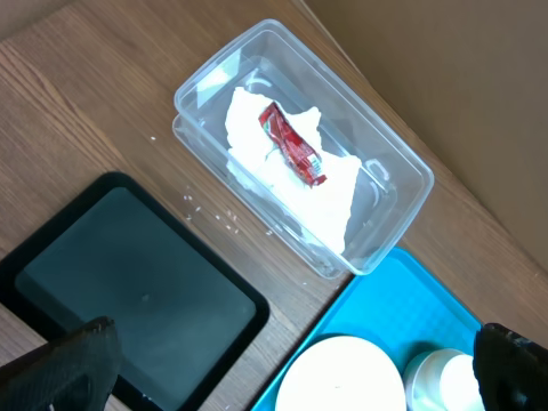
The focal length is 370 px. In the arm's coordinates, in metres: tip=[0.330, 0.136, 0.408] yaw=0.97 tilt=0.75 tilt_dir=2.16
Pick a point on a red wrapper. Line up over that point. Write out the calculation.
Red wrapper: pixel (301, 155)
Spot straight below the gripper: (193, 300)
Error right in the image: about 0.133 m
Error up in the image: about 0.201 m
Image right, in the arm's axes = (cos(yaw), sin(yaw)) = (cos(0.97), sin(0.97)) = (0.565, 0.825)
Image up, in the arm's axes = (-sin(yaw), cos(yaw)) = (-0.825, 0.565)
Move = error right * image right + error up * image up = 0.133 * (0.565, 0.825) + 0.201 * (-0.825, 0.565) = (-0.091, 0.223) m
Goal = tip + move = (0.330, 0.136) + (-0.091, 0.223) = (0.239, 0.359) m
Distance to move = sqrt((-0.091)^2 + 0.223^2) = 0.241 m
Lined up to begin with (within 0.02 m)? 0.241 >= 0.02, so no
